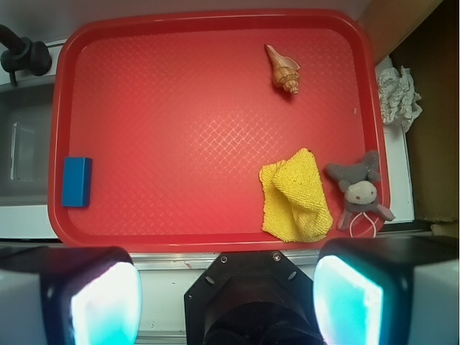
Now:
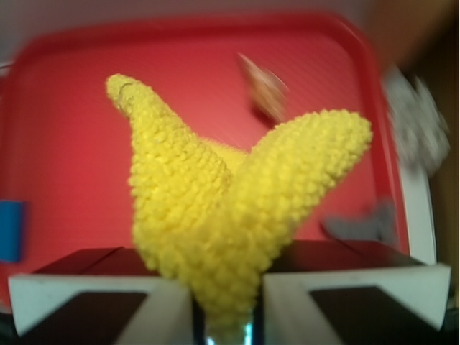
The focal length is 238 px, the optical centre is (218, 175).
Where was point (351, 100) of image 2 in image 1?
[350, 79]
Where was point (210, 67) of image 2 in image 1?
[239, 51]
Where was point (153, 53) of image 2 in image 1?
[192, 39]
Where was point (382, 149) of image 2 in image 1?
[371, 116]
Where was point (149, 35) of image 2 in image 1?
[189, 25]
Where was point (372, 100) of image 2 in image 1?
[365, 78]
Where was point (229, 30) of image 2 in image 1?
[253, 22]
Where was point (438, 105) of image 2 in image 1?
[415, 82]
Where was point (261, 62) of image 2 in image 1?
[279, 48]
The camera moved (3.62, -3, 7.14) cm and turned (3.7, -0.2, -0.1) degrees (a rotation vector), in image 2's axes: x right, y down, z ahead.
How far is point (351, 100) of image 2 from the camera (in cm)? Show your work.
In image 1: (350, 79)
Lens distortion: too large to triangulate
Estimated depth ≈ 23.1 cm
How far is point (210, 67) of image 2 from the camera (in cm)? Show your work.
In image 1: (239, 51)
Lens distortion: small
Without the rotation = (239, 51) rotated by (-3.7, 0.2, 0.1) degrees = (239, 70)
Disparity in x = 239 - 210 = 29 px
Pixels from centre = 239 - 218 = 21 px
Depth = (focal length × move right - pixels from centre × move ahead) / disparity = (238 × 3.62 - 21 × 7.14) / 29 = (861.56 - 149.94) / 29 = 711.62 / 29 = 24.5 cm
